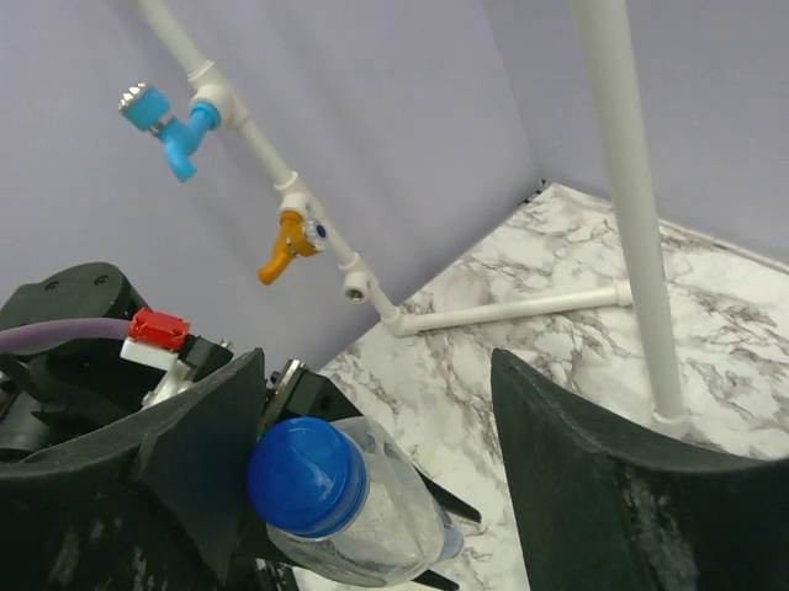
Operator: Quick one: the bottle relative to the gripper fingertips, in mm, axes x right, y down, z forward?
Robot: (-9, 34, -23)
